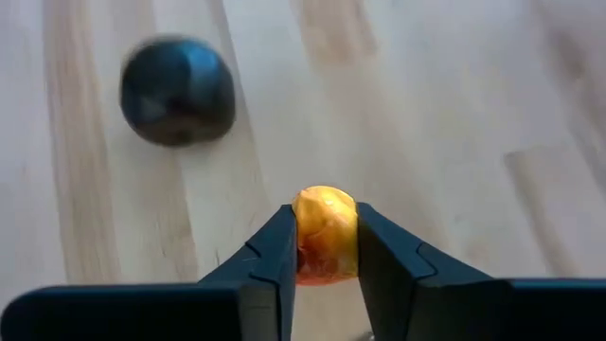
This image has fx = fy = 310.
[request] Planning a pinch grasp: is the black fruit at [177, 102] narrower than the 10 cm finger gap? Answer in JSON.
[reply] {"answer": true}
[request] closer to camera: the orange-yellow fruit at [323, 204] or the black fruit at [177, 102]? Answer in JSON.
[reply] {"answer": "orange-yellow fruit"}
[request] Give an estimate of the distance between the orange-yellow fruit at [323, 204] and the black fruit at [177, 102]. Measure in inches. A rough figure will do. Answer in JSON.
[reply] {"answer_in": 3}
